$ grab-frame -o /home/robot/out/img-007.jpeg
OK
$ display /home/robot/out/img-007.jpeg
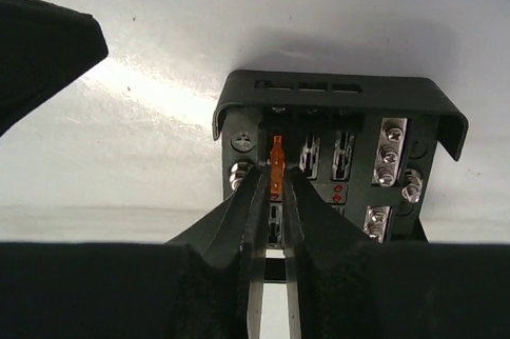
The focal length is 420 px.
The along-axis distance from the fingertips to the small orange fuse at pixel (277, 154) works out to 0.7cm.
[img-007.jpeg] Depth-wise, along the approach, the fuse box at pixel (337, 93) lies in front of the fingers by 2.3cm.
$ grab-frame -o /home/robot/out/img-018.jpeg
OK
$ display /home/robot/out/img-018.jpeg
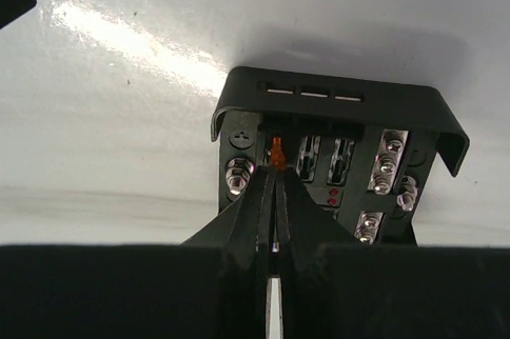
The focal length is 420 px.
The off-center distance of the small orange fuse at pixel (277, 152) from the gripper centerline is 0.4cm right.
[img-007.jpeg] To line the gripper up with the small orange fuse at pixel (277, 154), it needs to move 0.4cm right.
